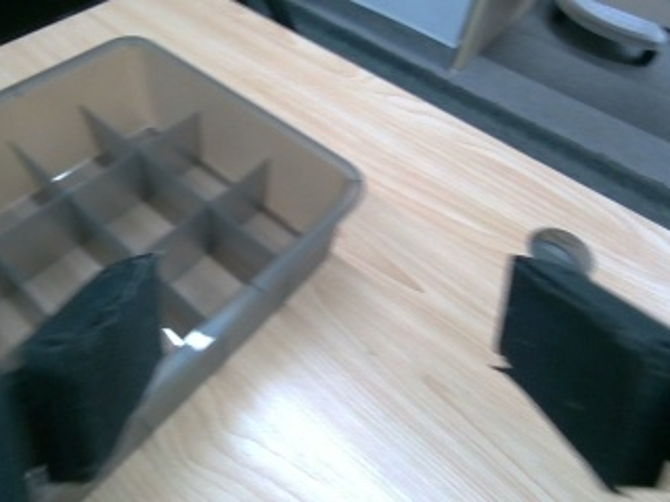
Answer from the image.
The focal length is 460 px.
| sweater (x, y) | no sweater visible |
| small round silvery disc pixel | (564, 249) |
